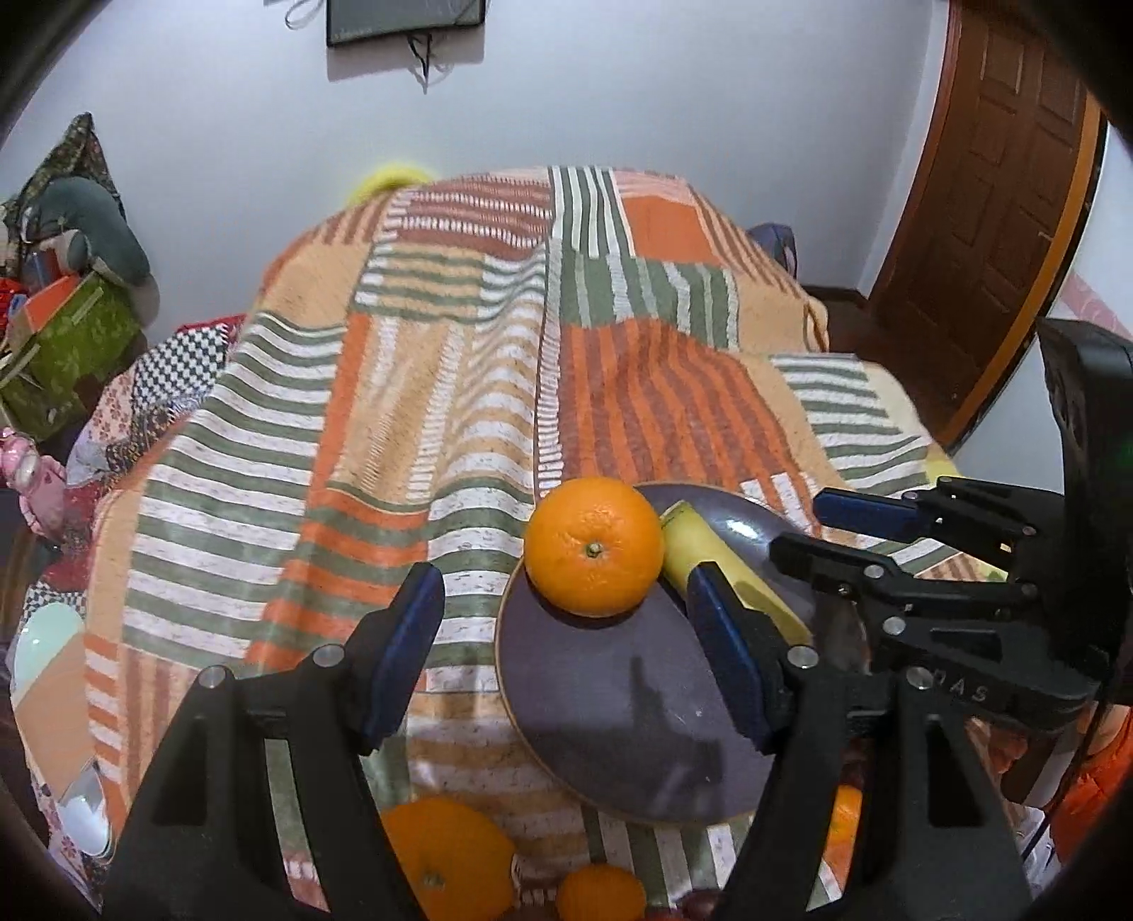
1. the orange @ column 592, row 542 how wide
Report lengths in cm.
6.6 cm.
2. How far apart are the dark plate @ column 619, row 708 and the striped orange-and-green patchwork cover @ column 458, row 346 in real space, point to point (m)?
0.301 m.
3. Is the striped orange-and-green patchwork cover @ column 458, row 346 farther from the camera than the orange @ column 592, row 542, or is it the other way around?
The striped orange-and-green patchwork cover.
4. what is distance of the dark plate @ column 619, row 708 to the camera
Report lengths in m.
0.180 m.
